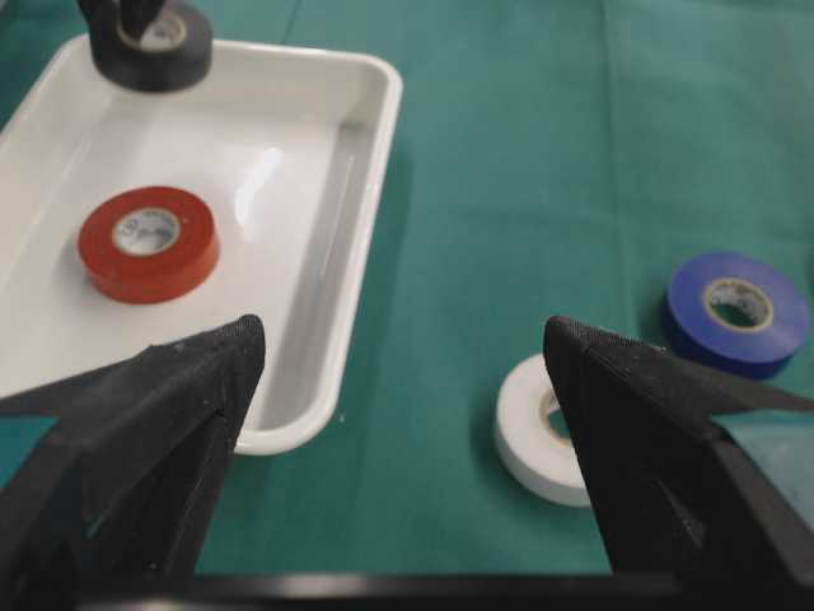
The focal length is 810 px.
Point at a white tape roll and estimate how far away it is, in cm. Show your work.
Position in the image: (541, 458)
Edge pixels: (510, 374), (553, 501)
Size in the image = sqrt((553 - 510)^2 + (501 - 374)^2) = 134 px
Actual size: about 6.3 cm
Distance from the camera = focal length * actual size / size in the image = 810 * 6.3 / 134 = 38.1 cm
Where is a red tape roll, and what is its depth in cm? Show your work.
Position in the image: (148, 242)
Edge pixels: (82, 258), (215, 232)
Size in the image = sqrt((215 - 82)^2 + (258 - 232)^2) = 136 px
Actual size: about 7.1 cm
Distance from the camera = focal length * actual size / size in the image = 810 * 7.1 / 136 = 42.3 cm
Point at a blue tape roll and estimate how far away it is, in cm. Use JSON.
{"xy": [719, 279], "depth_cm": 43.7}
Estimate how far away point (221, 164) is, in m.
0.506
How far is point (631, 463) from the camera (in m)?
0.134
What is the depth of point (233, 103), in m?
0.537
